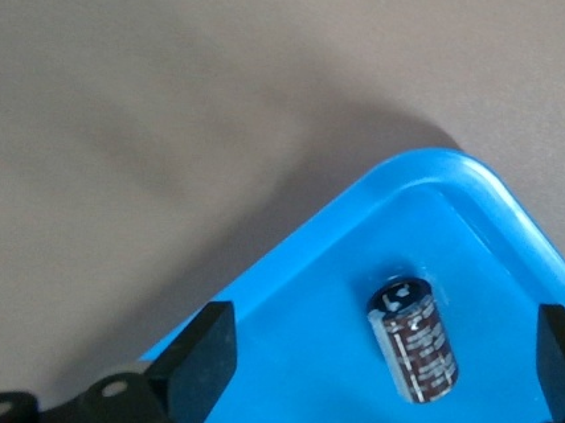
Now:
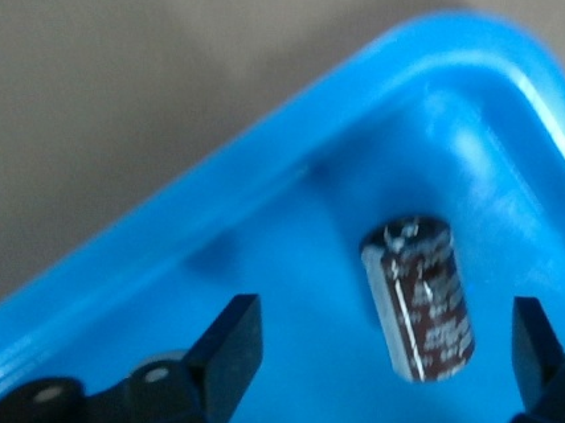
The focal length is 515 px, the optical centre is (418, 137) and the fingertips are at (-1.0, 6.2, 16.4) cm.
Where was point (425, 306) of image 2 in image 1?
[416, 349]
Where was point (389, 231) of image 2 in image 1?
[387, 296]
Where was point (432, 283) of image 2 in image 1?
[421, 332]
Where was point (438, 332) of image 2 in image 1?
[428, 367]
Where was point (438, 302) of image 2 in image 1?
[426, 345]
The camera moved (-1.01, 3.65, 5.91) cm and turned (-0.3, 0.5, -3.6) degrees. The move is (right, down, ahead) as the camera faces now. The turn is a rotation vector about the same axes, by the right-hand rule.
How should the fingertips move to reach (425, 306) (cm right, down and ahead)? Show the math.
Match in image 1: (416, 349)
Lens distortion: small
Corrected for the turn = (416, 349) rotated by (0.3, -0.5, 3.6) degrees = (398, 345)
Shift in y = 345 - 306 = 39 px
Pixels from centre = 345 - 137 = 208 px
Depth = (focal length * move down - pixels from centre * move ahead) / shift = (515 * 3.65 - 208 * 5.91) / 39 = (1879.75 - 1229.28) / 39 = 650.47 / 39 = 16.7 cm
Right of the camera = (x - centre x) * depth / focal length = (425 - 418) * 16.7 / 515 = 0.2 cm
Down from the camera = (y - centre y) * depth / focal length = (306 - 137) * 16.7 / 515 = 5.5 cm
Offset = (right, down, depth) - fingertips = (0.2, 5.5, 16.7) - (-1.0, 6.2, 16.4) = (1.2, -0.7, 0.3) cm
Between the fingers? yes
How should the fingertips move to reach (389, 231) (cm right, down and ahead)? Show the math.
Match in image 1: (387, 296)
Lens distortion: small
Corrected for the turn = (387, 296) rotated by (0.3, -0.5, 3.6) degrees = (373, 291)
Shift in y = 291 - 231 = 60 px
Pixels from centre = 291 - 137 = 154 px
Depth = (focal length * move down - pixels from centre * move ahead) / shift = (515 * 3.65 - 154 * 5.91) / 60 = (1879.75 - 910.14) / 60 = 969.61 / 60 = 16.2 cm
Right of the camera = (x - centre x) * depth / focal length = (389 - 418) * 16.2 / 515 = -0.9 cm
Down from the camera = (y - centre y) * depth / focal length = (231 - 137) * 16.2 / 515 = 3.0 cm
Offset = (right, down, depth) - fingertips = (-0.9, 3.0, 16.2) - (-1.0, 6.2, 16.4) = (0.1, -3.2, -0.2) cm
Between the fingers? no
